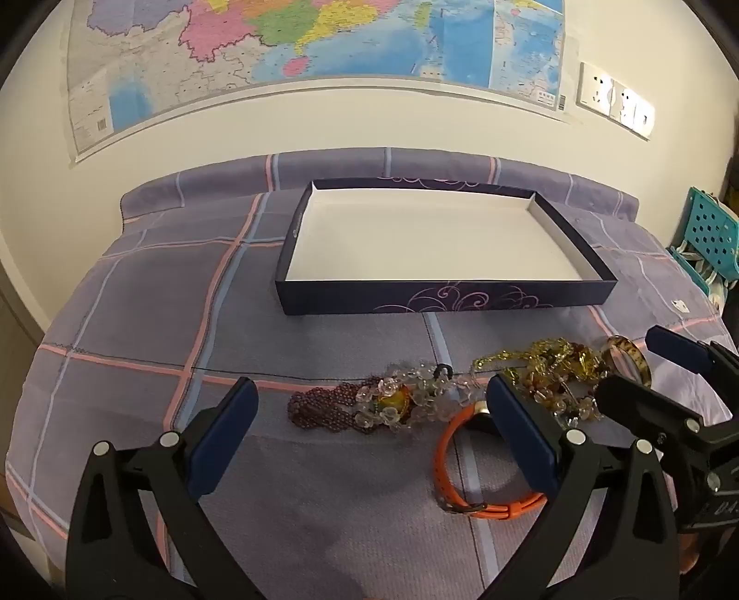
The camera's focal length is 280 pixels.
Which of the point at (286, 417) and the point at (495, 405) is at the greater distance from the camera? Return JSON.
Answer: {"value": "point at (286, 417)"}
Which of the point at (463, 134) and the point at (268, 455) is at the greater distance from the camera? Return JSON.
Answer: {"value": "point at (463, 134)"}
Which of the point at (299, 502) and the point at (456, 149) is at the greater distance from the camera? Return JSON.
Answer: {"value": "point at (456, 149)"}
